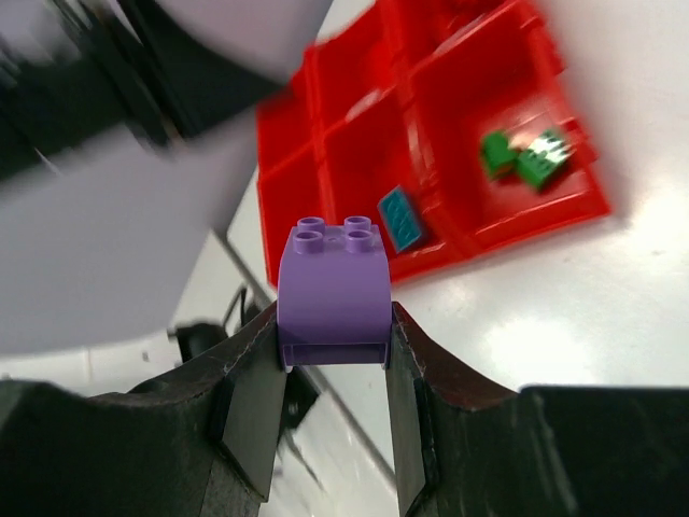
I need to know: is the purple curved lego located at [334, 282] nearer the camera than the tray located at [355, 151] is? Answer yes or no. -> yes
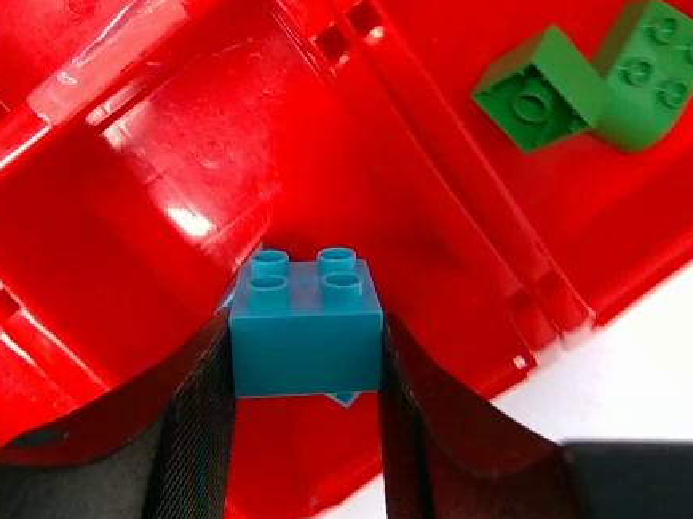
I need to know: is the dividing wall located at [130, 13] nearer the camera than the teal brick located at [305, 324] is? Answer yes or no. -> no
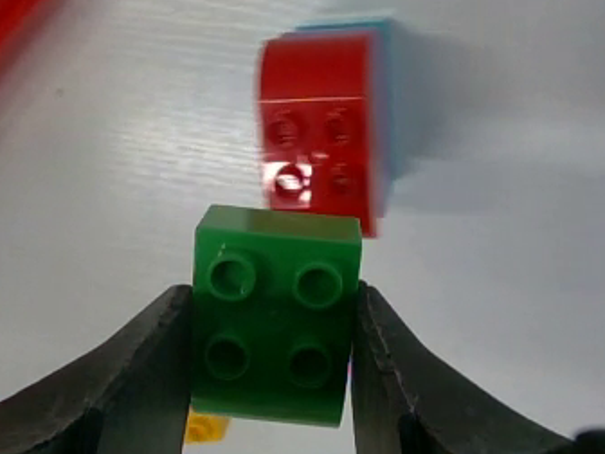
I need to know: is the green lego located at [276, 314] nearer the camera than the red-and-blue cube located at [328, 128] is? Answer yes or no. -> yes
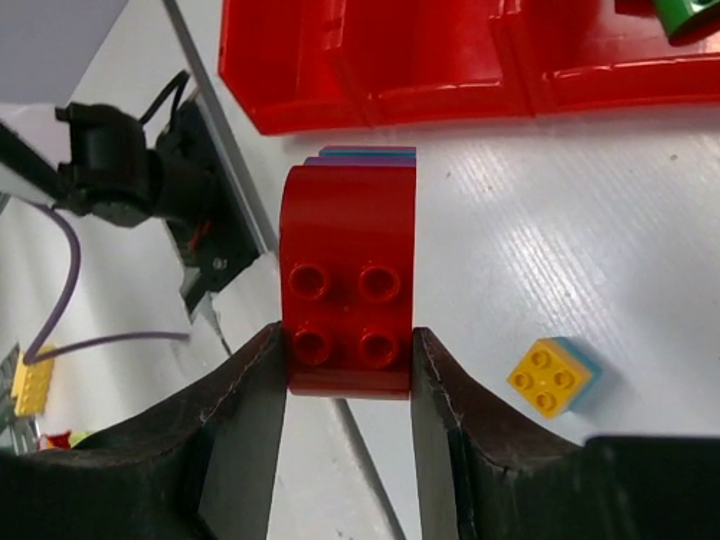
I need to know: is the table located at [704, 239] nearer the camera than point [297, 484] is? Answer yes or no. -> yes
